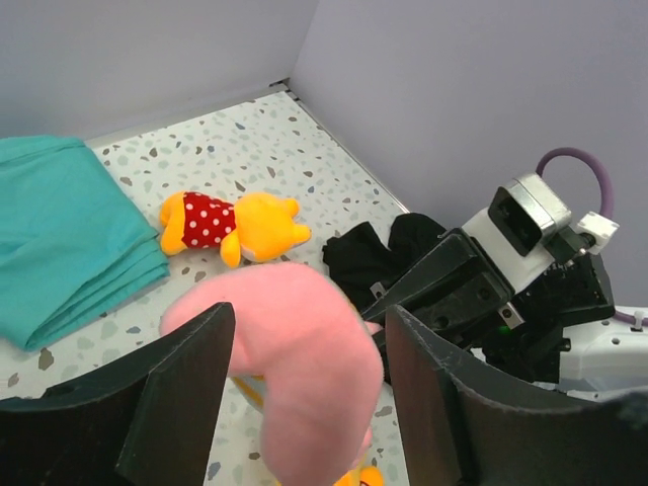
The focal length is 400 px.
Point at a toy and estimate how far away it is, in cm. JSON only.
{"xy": [255, 228], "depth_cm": 55.1}
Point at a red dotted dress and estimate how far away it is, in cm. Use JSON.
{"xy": [210, 222], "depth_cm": 52.9}
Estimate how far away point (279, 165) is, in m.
0.736
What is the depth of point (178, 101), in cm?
69.8
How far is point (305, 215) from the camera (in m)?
0.695
